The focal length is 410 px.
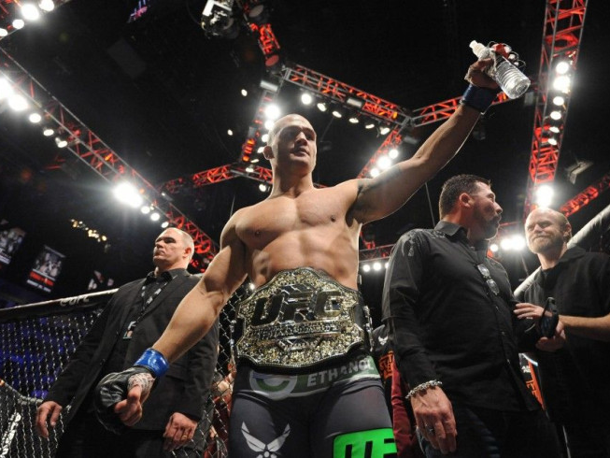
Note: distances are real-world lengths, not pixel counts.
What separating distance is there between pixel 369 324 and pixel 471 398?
46cm

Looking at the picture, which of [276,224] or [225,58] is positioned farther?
[225,58]

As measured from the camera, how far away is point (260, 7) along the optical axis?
24.8 ft

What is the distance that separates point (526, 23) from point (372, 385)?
1186cm

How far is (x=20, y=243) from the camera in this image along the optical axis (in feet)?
54.5

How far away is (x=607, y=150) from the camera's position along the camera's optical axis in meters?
10.2

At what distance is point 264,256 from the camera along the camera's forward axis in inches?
64.8

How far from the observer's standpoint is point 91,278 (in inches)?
726

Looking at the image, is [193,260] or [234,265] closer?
[234,265]

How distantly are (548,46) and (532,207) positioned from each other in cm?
307

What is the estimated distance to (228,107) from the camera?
49.6 ft

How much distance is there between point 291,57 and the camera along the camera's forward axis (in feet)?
40.7

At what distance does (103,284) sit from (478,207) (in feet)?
63.9

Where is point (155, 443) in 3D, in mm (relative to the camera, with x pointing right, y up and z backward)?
(-718, -1031, -1988)

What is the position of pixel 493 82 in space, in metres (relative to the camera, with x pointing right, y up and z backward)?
(0.75, 0.58, -1.60)

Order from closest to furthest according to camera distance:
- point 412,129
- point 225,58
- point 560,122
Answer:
point 560,122, point 412,129, point 225,58

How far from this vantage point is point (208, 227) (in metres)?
15.1

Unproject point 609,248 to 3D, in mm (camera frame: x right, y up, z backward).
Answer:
(1894, -119, -2492)

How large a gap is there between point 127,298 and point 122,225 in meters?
14.6

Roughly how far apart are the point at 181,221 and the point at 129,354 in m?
8.94

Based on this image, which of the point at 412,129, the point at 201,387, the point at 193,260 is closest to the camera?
the point at 201,387

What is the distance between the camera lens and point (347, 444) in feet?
3.70

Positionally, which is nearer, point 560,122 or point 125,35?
point 560,122
